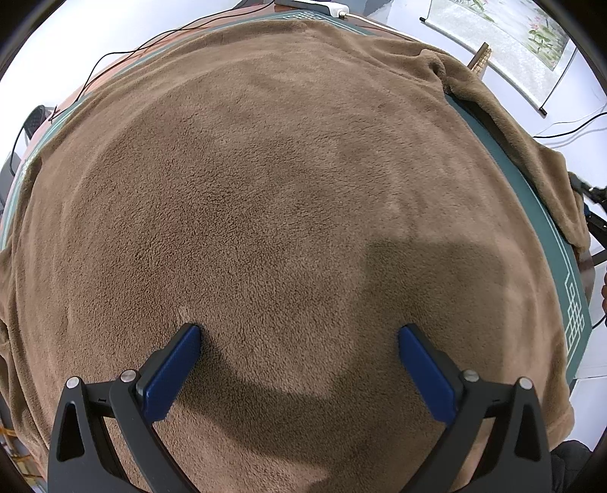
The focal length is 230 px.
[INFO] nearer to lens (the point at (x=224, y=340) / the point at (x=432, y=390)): point at (x=432, y=390)
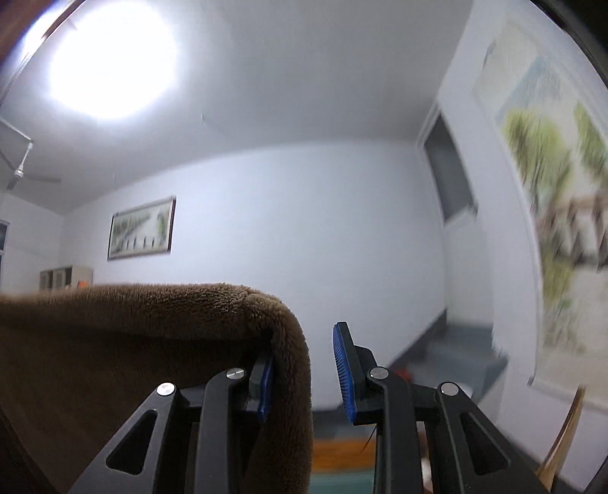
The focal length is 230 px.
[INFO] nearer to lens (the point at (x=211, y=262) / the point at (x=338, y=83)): point at (x=338, y=83)
